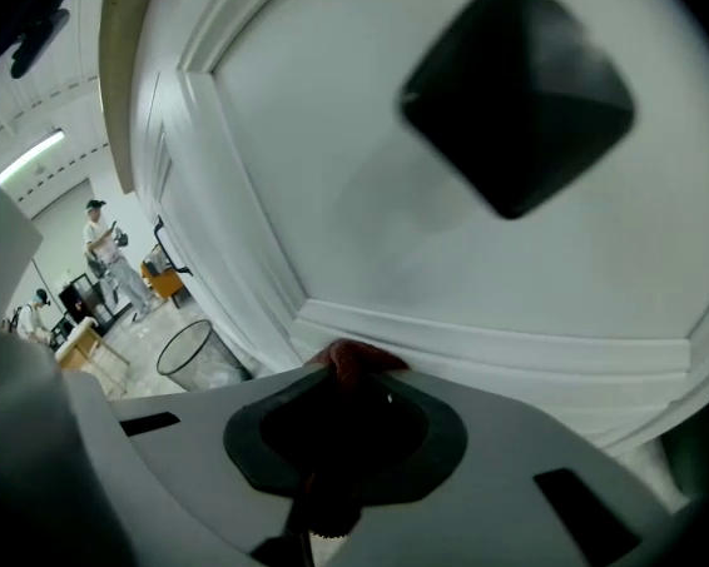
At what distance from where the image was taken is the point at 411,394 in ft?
0.236

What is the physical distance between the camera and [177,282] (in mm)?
1359

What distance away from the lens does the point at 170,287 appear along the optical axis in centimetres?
133.6

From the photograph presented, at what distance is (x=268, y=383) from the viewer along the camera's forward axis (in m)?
0.076

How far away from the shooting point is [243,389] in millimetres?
68

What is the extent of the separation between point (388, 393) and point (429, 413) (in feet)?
0.076

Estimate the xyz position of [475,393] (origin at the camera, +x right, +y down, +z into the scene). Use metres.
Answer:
(0.052, 0.048, 0.068)

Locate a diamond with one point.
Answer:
[517, 97]

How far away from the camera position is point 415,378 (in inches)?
3.48

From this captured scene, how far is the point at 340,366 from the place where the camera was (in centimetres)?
9.7

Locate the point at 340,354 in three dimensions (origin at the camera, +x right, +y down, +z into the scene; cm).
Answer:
(-0.8, 3.9, 10.0)

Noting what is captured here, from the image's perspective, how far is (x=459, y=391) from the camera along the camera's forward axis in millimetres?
72
